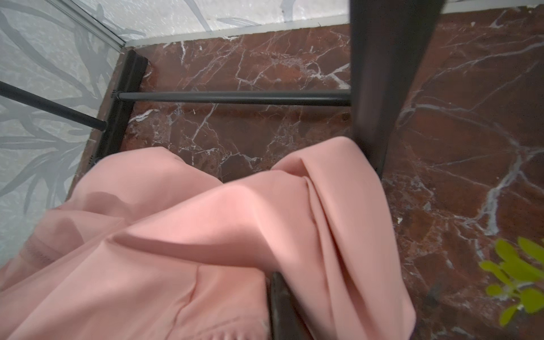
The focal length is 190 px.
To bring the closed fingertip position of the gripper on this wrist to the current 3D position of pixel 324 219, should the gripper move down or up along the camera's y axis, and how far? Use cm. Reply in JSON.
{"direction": "up", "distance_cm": 3.0}

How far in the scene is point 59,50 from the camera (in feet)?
1.720

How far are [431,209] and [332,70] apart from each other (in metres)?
0.204

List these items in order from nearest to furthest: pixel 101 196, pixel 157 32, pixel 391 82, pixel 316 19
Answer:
pixel 391 82
pixel 101 196
pixel 316 19
pixel 157 32

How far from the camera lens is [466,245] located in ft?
0.605

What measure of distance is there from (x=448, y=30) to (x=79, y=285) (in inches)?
15.63

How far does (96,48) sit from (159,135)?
0.435m

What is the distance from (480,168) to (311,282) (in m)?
0.231

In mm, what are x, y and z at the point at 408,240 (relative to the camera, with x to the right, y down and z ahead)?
(152, 69, 204)

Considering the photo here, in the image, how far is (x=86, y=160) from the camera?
53.6 centimetres

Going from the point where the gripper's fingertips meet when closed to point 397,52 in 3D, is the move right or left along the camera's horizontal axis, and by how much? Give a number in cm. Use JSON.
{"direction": "right", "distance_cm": 3.6}

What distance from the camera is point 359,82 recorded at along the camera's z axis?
7.1 centimetres

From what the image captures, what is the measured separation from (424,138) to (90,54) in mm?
850

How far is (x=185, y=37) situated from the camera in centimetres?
45.0

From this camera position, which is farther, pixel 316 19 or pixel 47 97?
pixel 47 97

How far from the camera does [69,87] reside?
55.7cm

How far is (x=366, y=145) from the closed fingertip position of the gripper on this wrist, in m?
0.085

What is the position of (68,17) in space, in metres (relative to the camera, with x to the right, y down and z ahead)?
(-0.542, -0.391, 0.522)

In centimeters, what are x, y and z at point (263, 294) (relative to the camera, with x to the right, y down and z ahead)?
(-0.1, 4.7, 7.8)

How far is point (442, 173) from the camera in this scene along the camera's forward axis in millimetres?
202

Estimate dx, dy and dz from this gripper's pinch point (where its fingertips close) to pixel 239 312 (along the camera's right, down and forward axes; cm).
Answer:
(-1.0, -0.4, -2.7)

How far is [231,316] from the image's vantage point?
0.073 m

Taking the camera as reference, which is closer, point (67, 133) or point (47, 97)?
point (47, 97)

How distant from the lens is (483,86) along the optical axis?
0.201 metres

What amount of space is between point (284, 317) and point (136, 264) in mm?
79

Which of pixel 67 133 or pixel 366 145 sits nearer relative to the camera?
pixel 366 145

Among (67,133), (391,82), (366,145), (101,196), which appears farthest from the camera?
(67,133)
